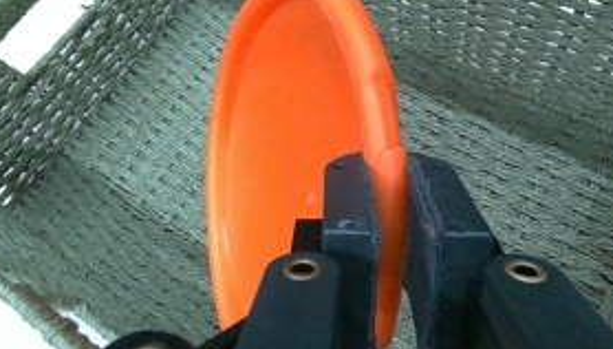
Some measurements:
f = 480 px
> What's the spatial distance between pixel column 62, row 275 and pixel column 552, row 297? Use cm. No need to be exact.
Roughly 30 centimeters.
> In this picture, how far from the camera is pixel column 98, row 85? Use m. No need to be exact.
Roughly 0.38 meters.
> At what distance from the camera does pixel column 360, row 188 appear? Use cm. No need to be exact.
9 centimeters, roughly.
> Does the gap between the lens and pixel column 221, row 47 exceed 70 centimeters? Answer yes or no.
no
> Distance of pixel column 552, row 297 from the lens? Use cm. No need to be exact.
Estimated at 6 centimeters.
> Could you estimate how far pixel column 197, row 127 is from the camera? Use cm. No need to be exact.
The camera is 36 centimeters from pixel column 197, row 127.
